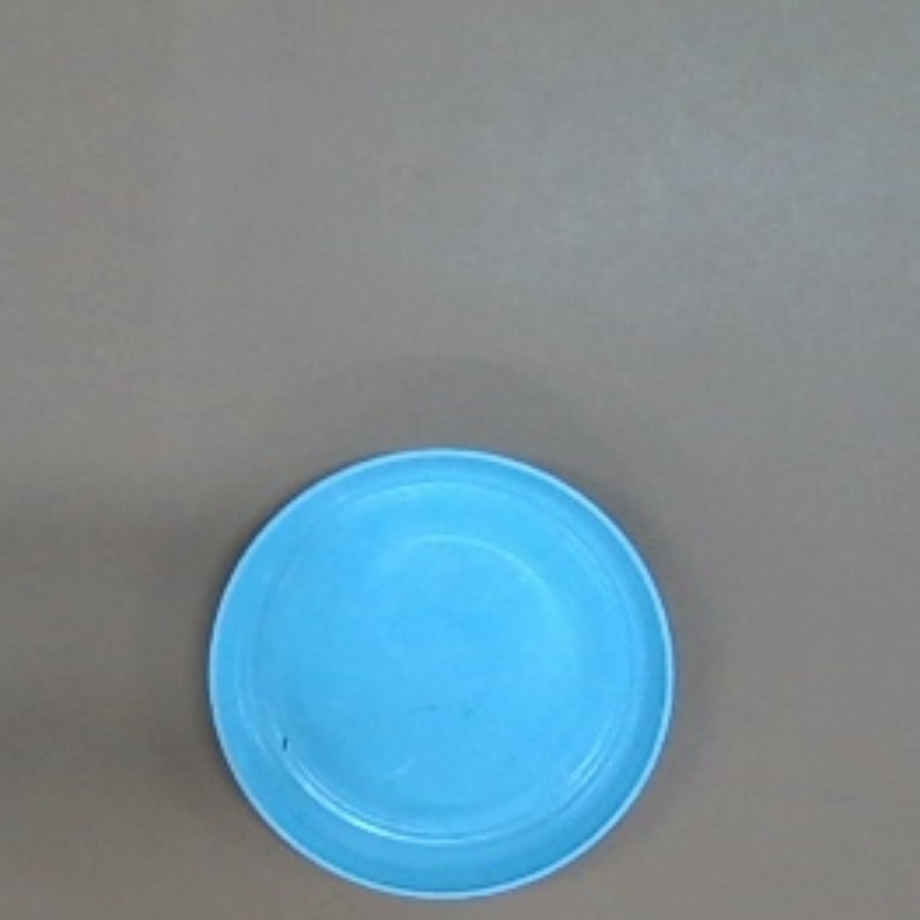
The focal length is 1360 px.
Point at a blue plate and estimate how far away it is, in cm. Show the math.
Position in the image: (439, 641)
Opposite edges: (211, 675), (673, 675)
Size in pixels = 673 - 211 = 462 px
Physical size ≈ 19.7 cm
Depth = focal length * physical size / size in pixels = 1360 * 19.7 / 462 = 58.0 cm
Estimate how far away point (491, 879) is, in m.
0.597
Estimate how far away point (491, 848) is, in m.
0.604
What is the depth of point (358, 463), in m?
0.558
